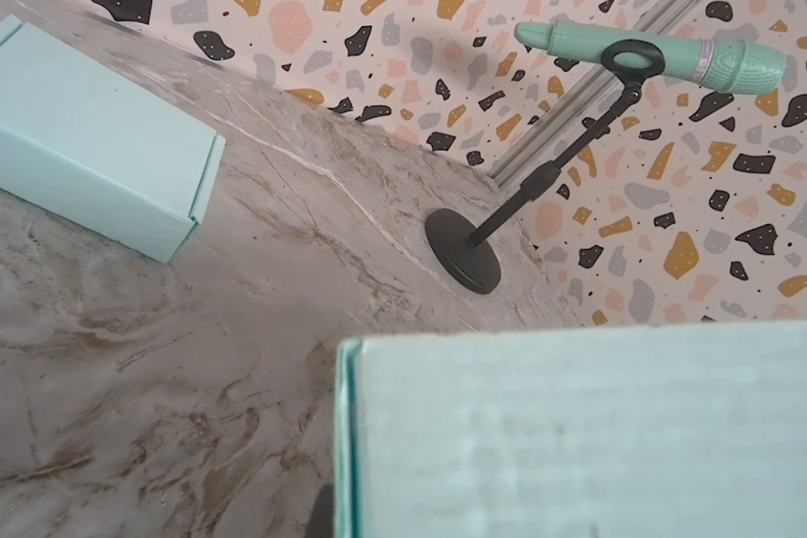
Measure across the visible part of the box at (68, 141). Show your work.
Actual size ≈ 10.3 cm
Edges: (39, 205), (103, 67)
Apparent size = √((103 − 39)² + (205 − 67)²) = 152 px
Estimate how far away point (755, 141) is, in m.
0.704
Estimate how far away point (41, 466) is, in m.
0.242
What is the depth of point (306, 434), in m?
0.344
